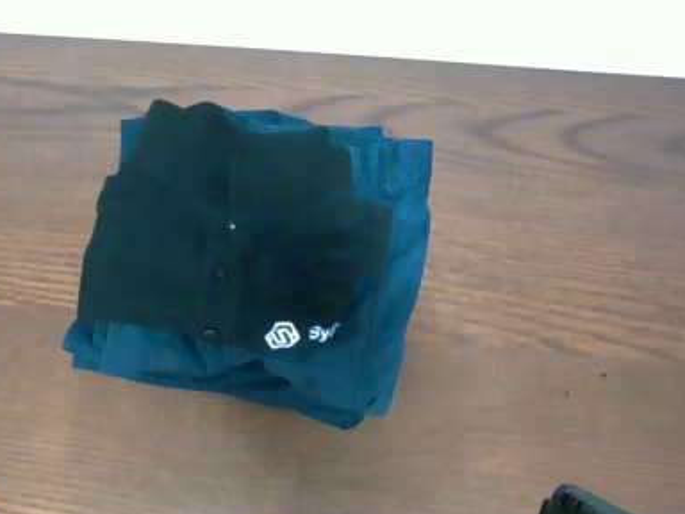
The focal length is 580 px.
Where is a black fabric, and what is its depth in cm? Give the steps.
Pixel: (238, 240)
Edge pixels: (98, 205), (386, 247)
Size in the image = sqrt((386 - 98)**2 + (247 - 205)**2) = 291 px
True size ~ 21.9 cm
Depth = focal length * true size / size in the image = 580 * 21.9 / 291 = 43.6 cm
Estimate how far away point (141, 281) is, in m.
0.416
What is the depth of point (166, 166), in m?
0.435
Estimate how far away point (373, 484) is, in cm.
44.7
